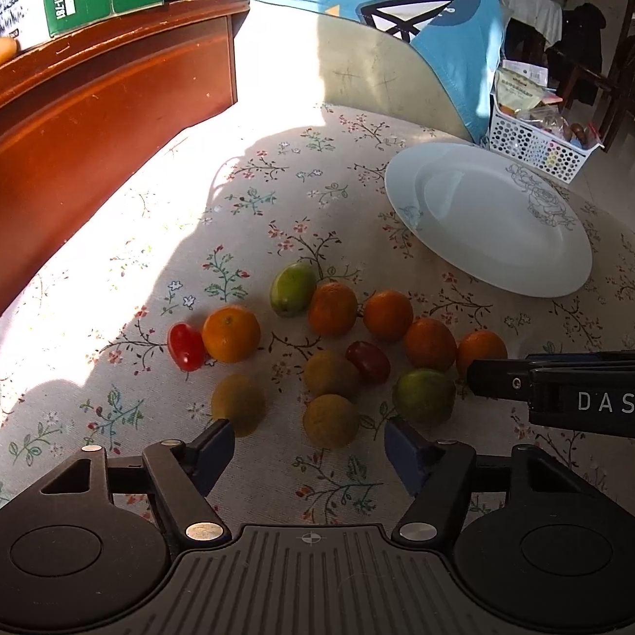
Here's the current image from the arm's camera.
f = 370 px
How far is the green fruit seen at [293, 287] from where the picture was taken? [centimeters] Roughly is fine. 21 cm
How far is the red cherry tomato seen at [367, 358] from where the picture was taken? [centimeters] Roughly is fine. 19 cm
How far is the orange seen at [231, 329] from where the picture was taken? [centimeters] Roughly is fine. 19 cm
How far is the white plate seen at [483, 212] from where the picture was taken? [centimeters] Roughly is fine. 29 cm
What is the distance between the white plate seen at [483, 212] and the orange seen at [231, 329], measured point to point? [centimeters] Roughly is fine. 24 cm
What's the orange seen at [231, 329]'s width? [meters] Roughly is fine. 0.03 m
